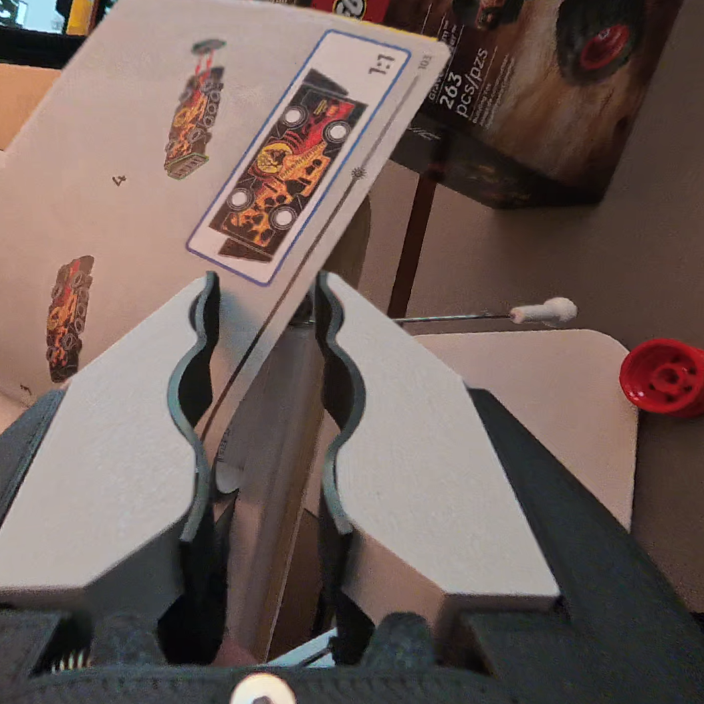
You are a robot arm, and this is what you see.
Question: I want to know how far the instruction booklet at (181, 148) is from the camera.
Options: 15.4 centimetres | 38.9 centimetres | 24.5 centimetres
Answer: 15.4 centimetres

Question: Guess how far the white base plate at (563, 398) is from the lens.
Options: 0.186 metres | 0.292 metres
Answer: 0.292 metres

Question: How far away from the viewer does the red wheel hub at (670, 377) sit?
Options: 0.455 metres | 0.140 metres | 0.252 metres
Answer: 0.252 metres

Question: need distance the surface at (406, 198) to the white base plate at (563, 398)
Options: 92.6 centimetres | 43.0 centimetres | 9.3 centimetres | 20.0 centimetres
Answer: 20.0 centimetres

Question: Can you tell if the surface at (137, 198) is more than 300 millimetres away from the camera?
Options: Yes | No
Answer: No

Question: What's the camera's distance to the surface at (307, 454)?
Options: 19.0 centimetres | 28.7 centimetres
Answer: 19.0 centimetres

